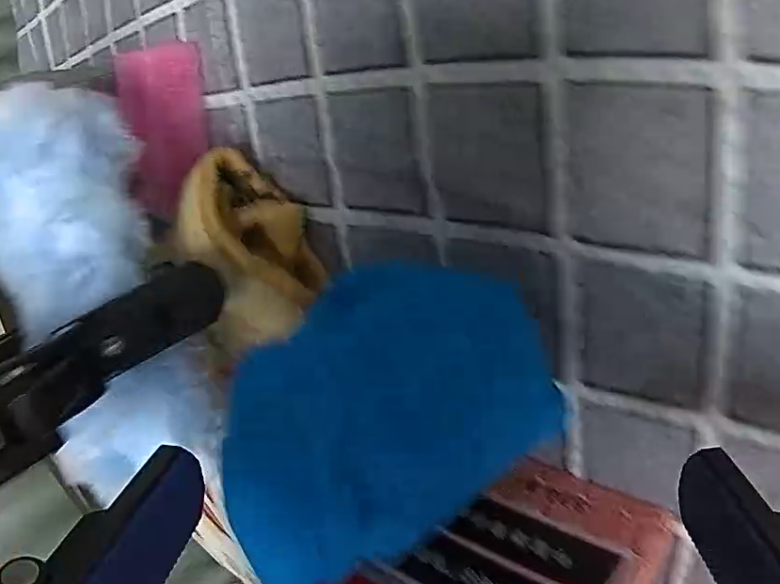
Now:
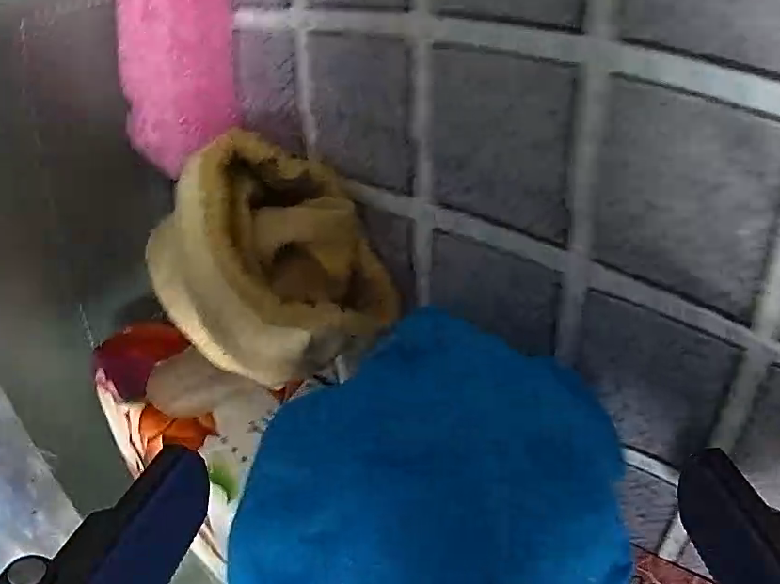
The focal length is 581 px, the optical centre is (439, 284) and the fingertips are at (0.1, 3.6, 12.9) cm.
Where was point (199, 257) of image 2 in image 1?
[201, 242]
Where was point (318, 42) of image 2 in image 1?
[261, 109]
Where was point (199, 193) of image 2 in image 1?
[196, 197]
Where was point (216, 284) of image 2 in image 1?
[217, 259]
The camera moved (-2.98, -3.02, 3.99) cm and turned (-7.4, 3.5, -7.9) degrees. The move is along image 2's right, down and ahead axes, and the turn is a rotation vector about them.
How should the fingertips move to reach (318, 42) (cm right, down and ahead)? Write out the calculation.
Match in image 1: (261, 109)
Lens distortion: large, but it has little effect on this depth
With the camera's turn undone = (261, 109) rotated by (7.4, -3.5, 7.9) degrees = (244, -9)
Parallax in x = 244 - 318 = -74 px
Pixels from centre = 244 - 439 = -195 px
Depth = (focal length * move right - pixels from centre * move ahead) / parallax = (581 * (-2.98) - (-195) * 3.99) / (-74) = (-1731.38 - (-778.05)) / (-74) = -953.33 / (-74) = 12.9 cm
Right of the camera ≈ -2.9 cm
Down from the camera ≈ -5.8 cm
Offset = (right, down, depth) - fingertips = (-2.9, -5.8, 12.9) - (0.1, 3.6, 12.9) = (-3.0, -9.4, 0.0) cm
Between the fingers? no
